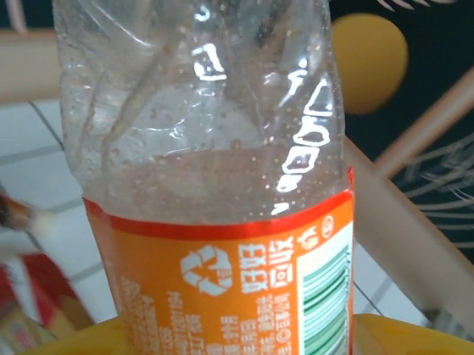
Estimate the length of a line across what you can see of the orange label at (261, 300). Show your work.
True span ≈ 4.4 cm
Edge pixels: (120, 307), (351, 297)
Span in pixels = √((351 - 120)² + (307 - 297)²) = 231 px
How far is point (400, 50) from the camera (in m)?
0.574
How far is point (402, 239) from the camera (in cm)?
69.4
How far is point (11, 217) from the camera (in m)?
0.385
